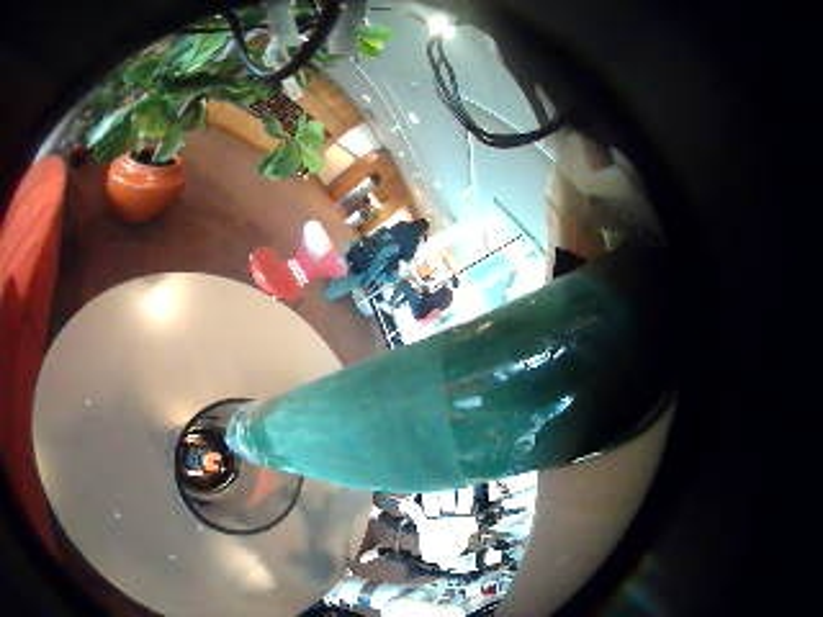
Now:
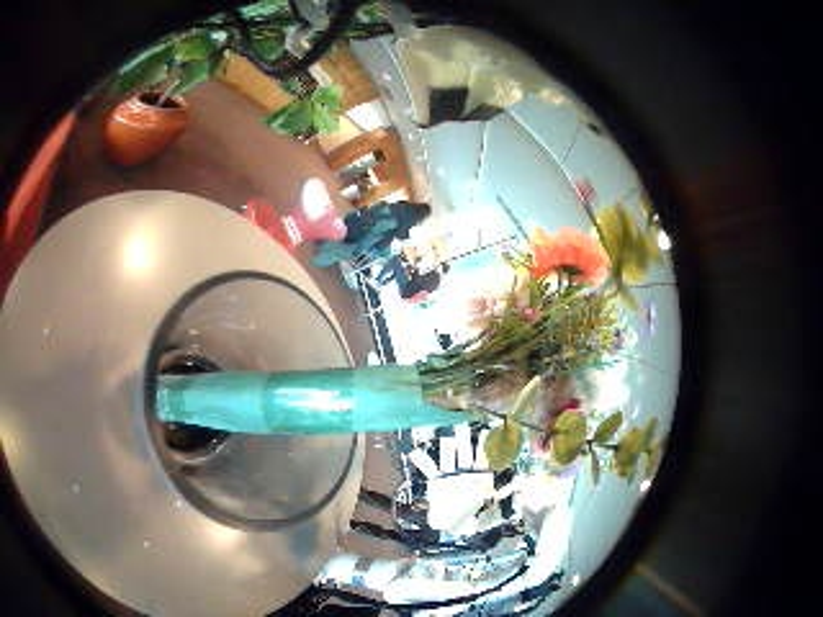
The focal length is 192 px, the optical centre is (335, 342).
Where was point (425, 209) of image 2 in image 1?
[425, 227]
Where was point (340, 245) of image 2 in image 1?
[347, 278]
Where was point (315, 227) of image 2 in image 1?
[318, 267]
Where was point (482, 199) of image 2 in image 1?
[480, 204]
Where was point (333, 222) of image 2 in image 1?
[333, 261]
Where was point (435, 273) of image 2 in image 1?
[445, 289]
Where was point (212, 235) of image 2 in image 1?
[216, 309]
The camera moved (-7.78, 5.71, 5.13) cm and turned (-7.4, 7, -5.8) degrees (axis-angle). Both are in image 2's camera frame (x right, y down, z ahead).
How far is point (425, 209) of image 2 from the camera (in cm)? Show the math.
Match in image 1: (425, 227)
Lens distortion: too large to triangulate
Depth by eye ≈ 197.6 cm
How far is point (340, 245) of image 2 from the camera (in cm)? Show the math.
Match in image 1: (347, 278)
Lens distortion: small
Corrected for the turn = (347, 278) rotated by (7.4, -7, 5.8) degrees = (332, 250)
Disparity in x = 332 − 340 = -8 px, too small to triangulate
Depth by eye ≈ 224.4 cm
